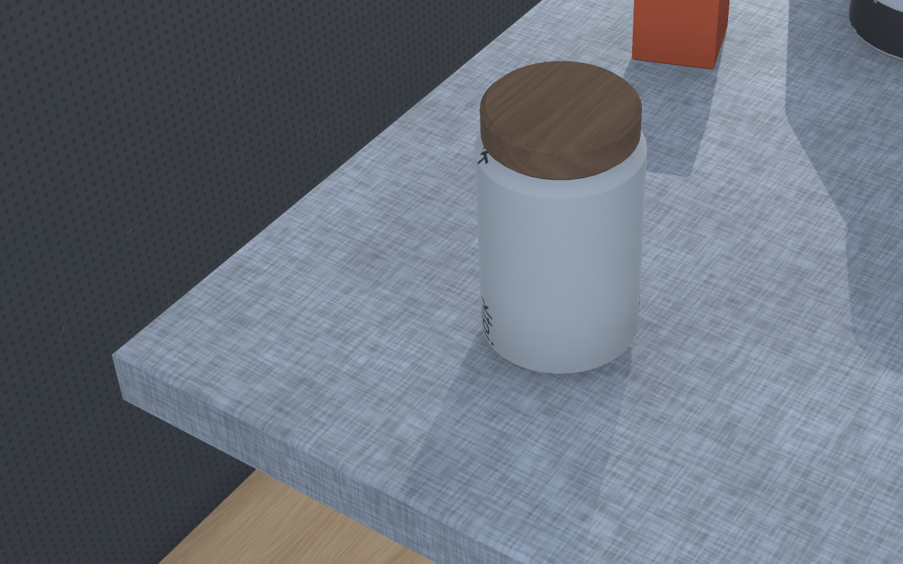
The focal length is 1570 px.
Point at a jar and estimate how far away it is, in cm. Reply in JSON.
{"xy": [560, 216], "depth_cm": 56.6}
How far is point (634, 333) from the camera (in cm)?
62.8
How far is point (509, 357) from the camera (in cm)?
62.2
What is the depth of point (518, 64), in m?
0.799
